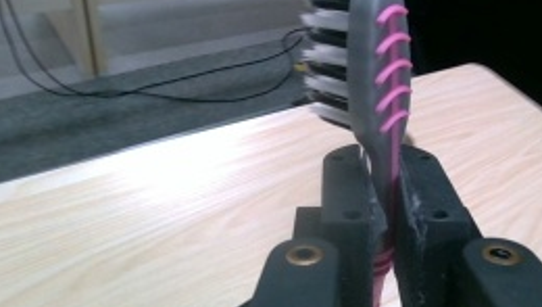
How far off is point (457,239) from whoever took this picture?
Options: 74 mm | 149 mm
74 mm
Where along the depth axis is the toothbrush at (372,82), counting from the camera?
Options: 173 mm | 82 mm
82 mm
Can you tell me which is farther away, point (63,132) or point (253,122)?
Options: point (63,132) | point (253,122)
point (63,132)
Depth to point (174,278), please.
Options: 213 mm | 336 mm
336 mm
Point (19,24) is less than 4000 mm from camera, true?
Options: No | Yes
Yes
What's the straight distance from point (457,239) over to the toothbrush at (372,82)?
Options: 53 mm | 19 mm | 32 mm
32 mm
